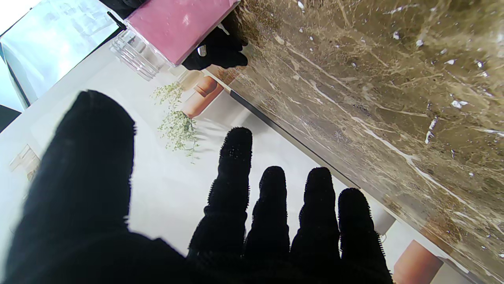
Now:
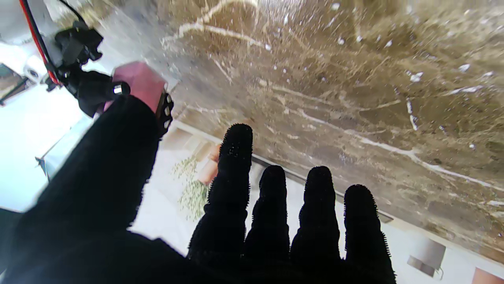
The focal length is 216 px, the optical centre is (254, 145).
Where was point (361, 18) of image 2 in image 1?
[436, 22]
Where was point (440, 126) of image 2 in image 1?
[452, 149]
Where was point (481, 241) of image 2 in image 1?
[430, 229]
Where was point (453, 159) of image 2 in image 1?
[445, 176]
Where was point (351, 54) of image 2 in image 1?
[399, 54]
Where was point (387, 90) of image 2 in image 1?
[420, 102]
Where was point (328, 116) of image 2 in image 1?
[341, 99]
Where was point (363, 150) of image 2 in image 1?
[362, 138]
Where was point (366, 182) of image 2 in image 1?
[352, 160]
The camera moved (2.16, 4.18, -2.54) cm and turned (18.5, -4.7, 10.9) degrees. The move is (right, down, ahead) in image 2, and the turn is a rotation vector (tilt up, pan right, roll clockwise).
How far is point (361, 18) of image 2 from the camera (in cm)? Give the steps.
Same point in image 1: (436, 22)
Lens distortion: small
Corrected for the turn = (436, 22) rotated by (-18.5, 4.7, -10.9) degrees = (420, 68)
Shift in x = 420 − 361 = 59 px
Pixels from centre = 420 − 254 = 166 px
Depth = (focal length × move right − pixels from centre × move ahead) ÷ shift = (216 × 2.16 − 166 × (-2.54)) ÷ 59 = (466.56 − (-421.64)) ÷ 59 = 888.2 ÷ 59 = 15.1 cm
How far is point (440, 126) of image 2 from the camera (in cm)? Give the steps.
Same point in image 1: (452, 149)
Lens distortion: small
Corrected for the turn = (452, 149) rotated by (-18.5, 4.7, -10.9) degrees = (498, 179)
Shift in x = 498 − 440 = 58 px
Pixels from centre = 498 − 254 = 244 px
Depth = (focal length × move right − pixels from centre × move ahead) ÷ shift = (216 × 2.16 − 244 × (-2.54)) ÷ 58 = (466.56 − (-619.76)) ÷ 58 = 1086.32 ÷ 58 = 18.7 cm
